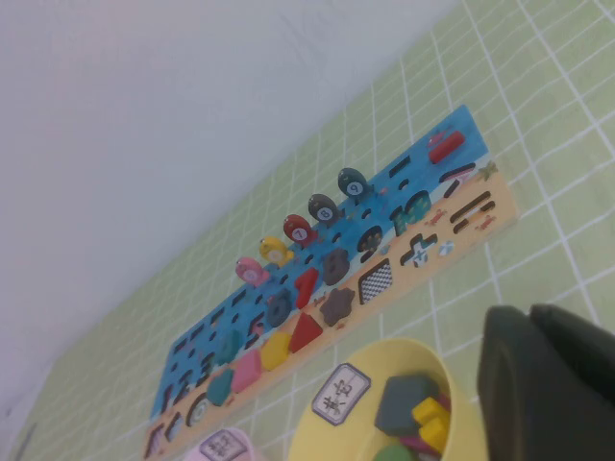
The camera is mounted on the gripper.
Q: Tell me whether pixel [473, 212] is closer to the camera than pixel [226, 173]. Reply YES or NO.
A: YES
Q: Report the depth value at pixel [528, 36]. Measure in cm.
A: 54.4cm
Q: Is pixel [345, 135] less than 40cm from the camera? Reply YES or NO.
A: NO
Q: Farther one, pixel [290, 40] or pixel [415, 253]?
A: Pixel [290, 40]
